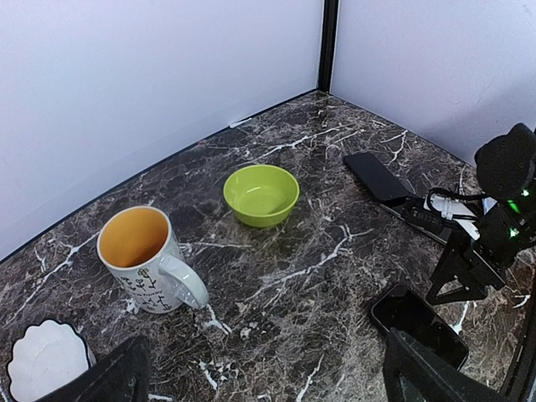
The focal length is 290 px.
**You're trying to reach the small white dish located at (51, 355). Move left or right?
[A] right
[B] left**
B

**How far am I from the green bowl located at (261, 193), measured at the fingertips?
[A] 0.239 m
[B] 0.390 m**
B

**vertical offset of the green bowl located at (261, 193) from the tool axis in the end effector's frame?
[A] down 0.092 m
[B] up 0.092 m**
A

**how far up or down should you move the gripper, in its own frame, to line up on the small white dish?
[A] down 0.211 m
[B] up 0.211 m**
A

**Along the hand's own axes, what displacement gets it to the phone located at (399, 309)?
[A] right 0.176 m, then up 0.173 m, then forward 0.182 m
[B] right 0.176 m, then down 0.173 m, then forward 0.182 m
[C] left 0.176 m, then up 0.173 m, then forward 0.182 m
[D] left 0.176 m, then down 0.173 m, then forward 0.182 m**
B

